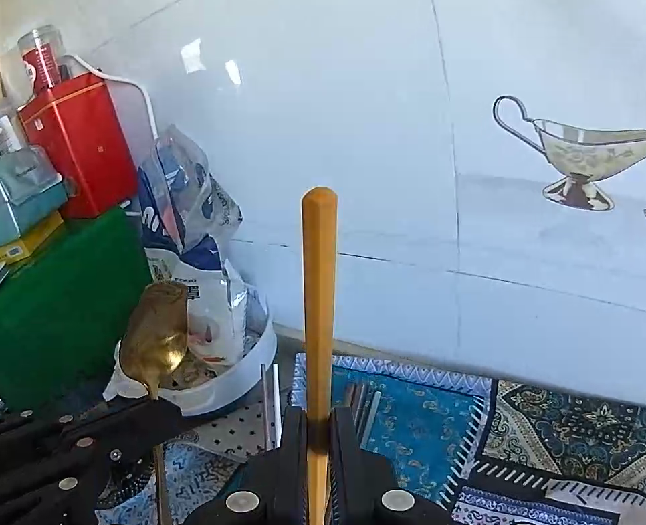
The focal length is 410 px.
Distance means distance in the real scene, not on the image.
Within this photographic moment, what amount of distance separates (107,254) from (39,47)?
317mm

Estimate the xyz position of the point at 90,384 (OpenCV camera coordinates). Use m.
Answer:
(-0.303, 0.150, 0.459)

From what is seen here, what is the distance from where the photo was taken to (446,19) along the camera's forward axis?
245 millimetres

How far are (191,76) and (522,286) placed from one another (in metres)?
0.38

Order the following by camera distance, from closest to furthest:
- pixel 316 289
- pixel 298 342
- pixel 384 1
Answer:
pixel 316 289
pixel 384 1
pixel 298 342

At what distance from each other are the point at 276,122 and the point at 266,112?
0.54 inches

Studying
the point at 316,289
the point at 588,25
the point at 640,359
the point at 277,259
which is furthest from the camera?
the point at 277,259

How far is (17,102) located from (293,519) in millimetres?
697

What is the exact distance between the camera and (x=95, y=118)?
1.508 ft

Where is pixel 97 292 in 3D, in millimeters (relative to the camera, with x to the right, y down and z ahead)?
(-290, 32, 477)

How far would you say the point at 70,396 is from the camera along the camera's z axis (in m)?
0.44

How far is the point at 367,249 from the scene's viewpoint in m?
0.40

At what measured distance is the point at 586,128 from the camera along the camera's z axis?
0.23m

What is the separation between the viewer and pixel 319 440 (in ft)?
0.35

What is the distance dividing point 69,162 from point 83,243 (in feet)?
0.36

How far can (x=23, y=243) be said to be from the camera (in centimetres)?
42.9

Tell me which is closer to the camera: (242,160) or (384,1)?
(384,1)

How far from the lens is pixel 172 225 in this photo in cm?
33.9

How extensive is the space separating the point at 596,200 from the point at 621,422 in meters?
0.22

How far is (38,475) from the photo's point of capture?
100mm

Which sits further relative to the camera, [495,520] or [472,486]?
[472,486]

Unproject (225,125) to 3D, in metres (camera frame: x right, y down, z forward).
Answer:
(-0.099, -0.144, 0.406)

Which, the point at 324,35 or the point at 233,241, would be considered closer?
the point at 324,35
